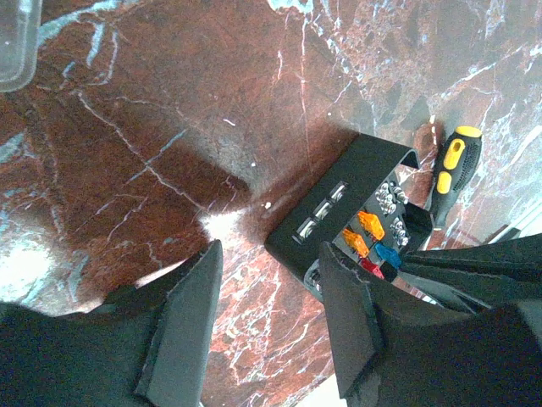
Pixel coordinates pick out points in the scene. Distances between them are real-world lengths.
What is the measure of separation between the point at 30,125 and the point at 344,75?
131mm

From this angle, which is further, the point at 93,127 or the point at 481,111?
the point at 481,111

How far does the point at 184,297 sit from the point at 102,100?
0.220ft

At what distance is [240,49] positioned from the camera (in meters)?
0.124

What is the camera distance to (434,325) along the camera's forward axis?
43 mm

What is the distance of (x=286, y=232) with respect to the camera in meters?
0.169

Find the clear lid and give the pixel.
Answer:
(13, 42)

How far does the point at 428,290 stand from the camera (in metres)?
0.188

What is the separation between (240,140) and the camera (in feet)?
0.462

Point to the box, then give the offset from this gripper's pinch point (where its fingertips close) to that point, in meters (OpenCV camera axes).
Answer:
(356, 170), offset (0.050, -0.036, 0.021)

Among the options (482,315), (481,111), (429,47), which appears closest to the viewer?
(482,315)

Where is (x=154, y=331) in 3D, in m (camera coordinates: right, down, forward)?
(-0.024, 0.026, 0.066)

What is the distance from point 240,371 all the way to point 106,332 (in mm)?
184

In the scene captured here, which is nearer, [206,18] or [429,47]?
[206,18]

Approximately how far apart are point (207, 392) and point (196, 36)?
7.53 inches

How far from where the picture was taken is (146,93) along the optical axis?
0.365ft

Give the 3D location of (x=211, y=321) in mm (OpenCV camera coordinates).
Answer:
(-22, 42, 120)

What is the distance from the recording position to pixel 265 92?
13.9cm

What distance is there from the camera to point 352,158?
0.177m
